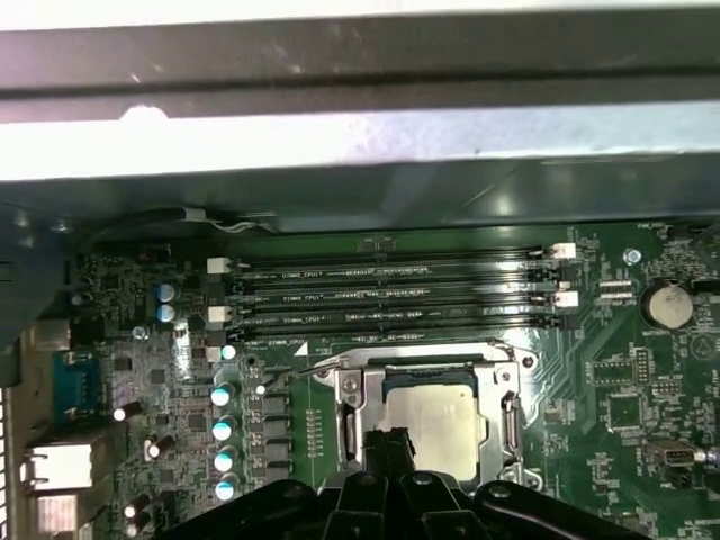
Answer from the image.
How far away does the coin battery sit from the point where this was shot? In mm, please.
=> Approximately 202 millimetres.
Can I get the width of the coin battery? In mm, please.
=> Around 24 millimetres across.
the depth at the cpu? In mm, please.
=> It's about 197 millimetres away.
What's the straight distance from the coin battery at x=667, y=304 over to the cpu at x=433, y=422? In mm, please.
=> I get 120 millimetres.
